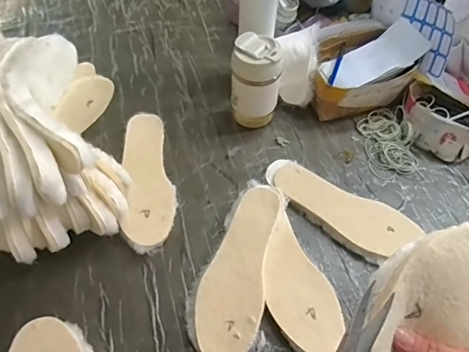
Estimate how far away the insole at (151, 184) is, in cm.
66.6
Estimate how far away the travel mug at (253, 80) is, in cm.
71.8
